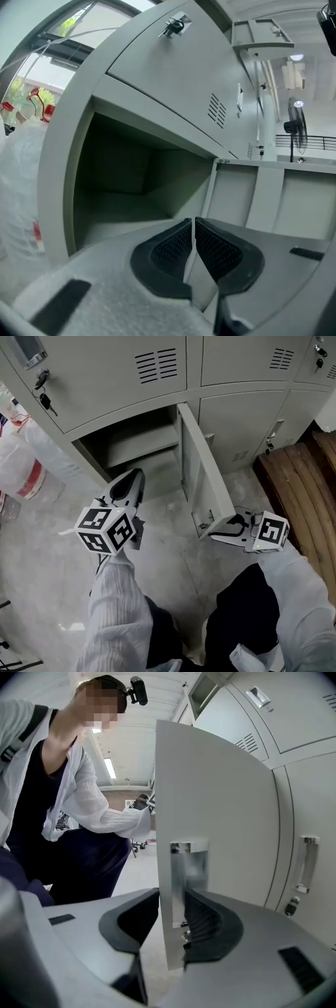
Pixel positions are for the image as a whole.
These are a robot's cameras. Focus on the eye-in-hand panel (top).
**Question:** depth from camera for the spot at <126, 79>
**Answer:** 10.4 cm

**Question:** Please tell me whether the spot at <208, 234> or the spot at <180, 138> is farther from the camera.
**Answer:** the spot at <180, 138>

**Question:** Estimate the camera's range to the spot at <279, 131>.
**Answer:** 398.8 cm

